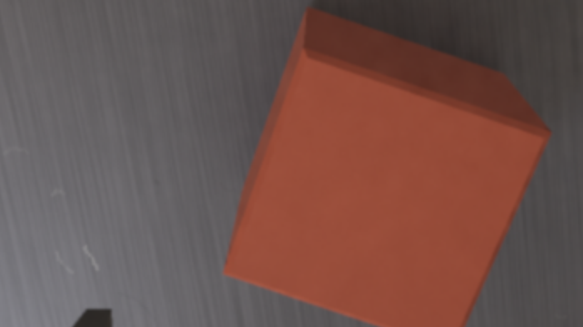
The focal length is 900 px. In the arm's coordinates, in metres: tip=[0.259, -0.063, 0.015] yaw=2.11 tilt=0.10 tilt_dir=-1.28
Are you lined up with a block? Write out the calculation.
Block: pixel (385, 181)
Where the gripper would land: (367, 233)
Gap right in the picture ≈ 0.004 m
Gap up in the picture ≈ 0.012 m
Picture right, in the arm's axes = (cos(yaw), sin(yaw)) = (cos(2.11), sin(2.11)) = (-0.513, 0.858)
Picture up, in the arm's axes = (-sin(yaw), cos(yaw)) = (-0.858, -0.513)
Move = gap right * picture right + gap up * picture up = 0.004 * (-0.513, 0.858) + 0.012 * (-0.858, -0.513) = (-0.012, -0.003) m
Goal = tip + move = (0.259, -0.063) + (-0.012, -0.003) = (0.247, -0.066) m
Distance to move = sqrt((-0.012)^2 + (-0.003)^2) = 0.012 m
Lined up (within 0.02 m)? 0.012 < 0.02, so yes
